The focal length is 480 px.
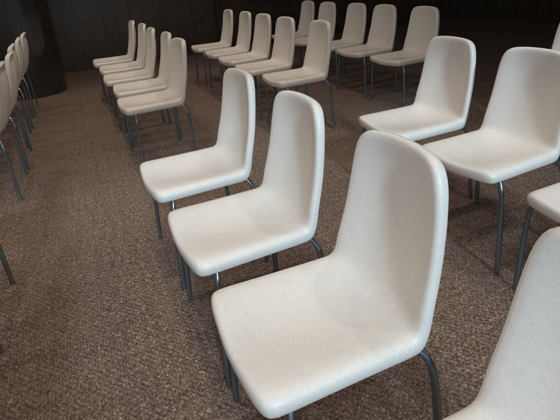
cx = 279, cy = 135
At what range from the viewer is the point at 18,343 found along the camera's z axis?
193 centimetres

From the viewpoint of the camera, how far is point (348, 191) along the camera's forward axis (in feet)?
4.77

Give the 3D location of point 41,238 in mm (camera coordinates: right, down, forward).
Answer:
(-1357, 584, 2725)

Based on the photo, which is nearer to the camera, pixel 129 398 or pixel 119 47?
pixel 129 398

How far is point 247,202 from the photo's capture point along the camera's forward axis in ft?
6.33

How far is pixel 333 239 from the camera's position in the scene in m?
2.48

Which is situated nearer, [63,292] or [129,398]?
[129,398]

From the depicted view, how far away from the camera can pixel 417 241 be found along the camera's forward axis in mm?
1216

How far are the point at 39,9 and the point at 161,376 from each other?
566 centimetres

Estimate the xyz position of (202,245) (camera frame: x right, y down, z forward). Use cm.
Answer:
(-27, 38, 164)

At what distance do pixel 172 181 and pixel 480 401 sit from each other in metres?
1.54

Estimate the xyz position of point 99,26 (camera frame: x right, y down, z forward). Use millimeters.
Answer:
(-2992, -1812, 7935)

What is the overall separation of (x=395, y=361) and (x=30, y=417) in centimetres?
126

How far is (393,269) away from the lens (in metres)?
1.31

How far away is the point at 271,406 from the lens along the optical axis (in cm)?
102

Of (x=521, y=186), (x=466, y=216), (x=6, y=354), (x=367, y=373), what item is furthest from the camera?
(x=521, y=186)

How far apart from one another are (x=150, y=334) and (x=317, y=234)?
98 centimetres

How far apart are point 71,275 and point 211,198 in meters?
0.96

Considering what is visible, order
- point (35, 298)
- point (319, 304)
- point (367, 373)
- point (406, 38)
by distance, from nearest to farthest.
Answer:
point (367, 373) < point (319, 304) < point (35, 298) < point (406, 38)

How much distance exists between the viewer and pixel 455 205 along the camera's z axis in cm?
271

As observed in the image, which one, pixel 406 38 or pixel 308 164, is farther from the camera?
pixel 406 38

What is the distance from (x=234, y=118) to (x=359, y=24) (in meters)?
3.58

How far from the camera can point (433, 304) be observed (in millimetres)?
1140
